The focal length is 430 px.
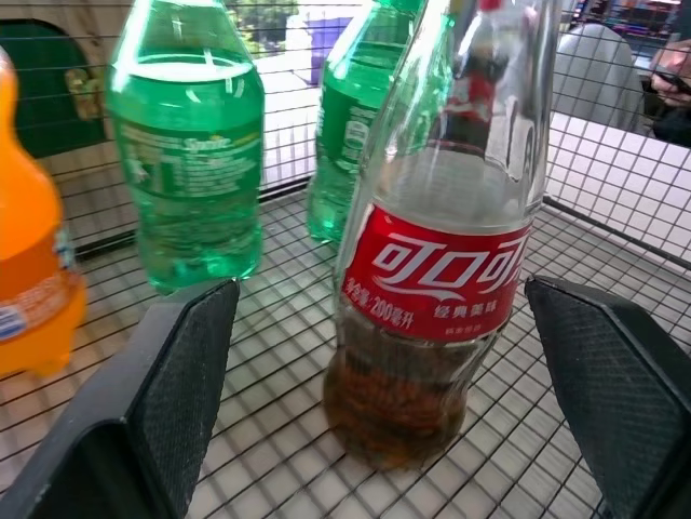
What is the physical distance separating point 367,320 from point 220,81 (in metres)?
0.11

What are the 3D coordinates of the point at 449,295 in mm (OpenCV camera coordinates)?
(27, 9, 111)

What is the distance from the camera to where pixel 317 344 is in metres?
0.21

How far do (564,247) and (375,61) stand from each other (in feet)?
0.65

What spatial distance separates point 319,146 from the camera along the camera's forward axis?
22.8cm

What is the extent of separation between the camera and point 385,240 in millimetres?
110

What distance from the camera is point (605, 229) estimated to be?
1.060ft

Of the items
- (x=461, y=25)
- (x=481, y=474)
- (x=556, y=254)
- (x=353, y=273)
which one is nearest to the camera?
(x=461, y=25)

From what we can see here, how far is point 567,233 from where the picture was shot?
317 mm

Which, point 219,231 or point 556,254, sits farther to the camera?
point 556,254

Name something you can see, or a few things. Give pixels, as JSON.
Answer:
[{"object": "glass bottle", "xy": [437, 271]}]

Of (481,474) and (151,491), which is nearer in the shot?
(151,491)

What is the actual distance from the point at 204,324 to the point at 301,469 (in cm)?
10.9

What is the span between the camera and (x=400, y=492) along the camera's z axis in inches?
6.22

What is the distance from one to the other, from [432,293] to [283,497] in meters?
0.10

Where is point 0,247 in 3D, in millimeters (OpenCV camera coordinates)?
(-114, -4, 139)

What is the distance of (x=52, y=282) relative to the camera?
0.16m

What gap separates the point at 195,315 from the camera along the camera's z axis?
0.07 meters
